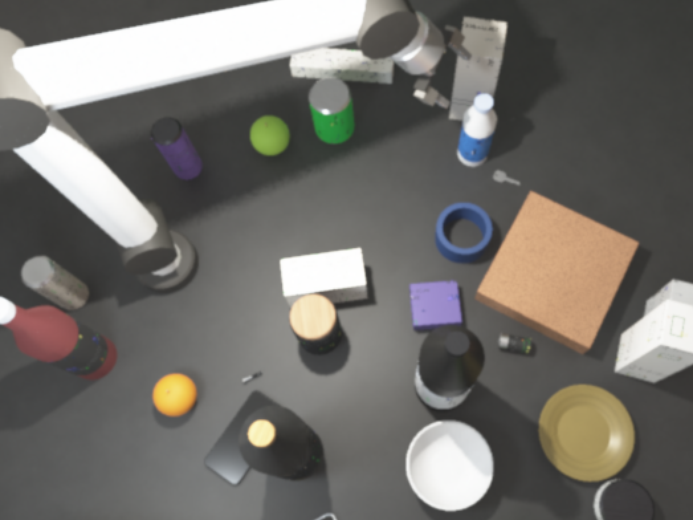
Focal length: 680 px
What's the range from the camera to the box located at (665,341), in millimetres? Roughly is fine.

919

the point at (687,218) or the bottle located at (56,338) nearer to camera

bottle located at (56,338)

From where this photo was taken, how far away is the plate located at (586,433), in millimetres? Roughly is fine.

1078

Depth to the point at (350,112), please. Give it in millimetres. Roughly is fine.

1230

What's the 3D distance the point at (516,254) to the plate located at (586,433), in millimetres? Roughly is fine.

316

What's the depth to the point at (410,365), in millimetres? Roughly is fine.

1141

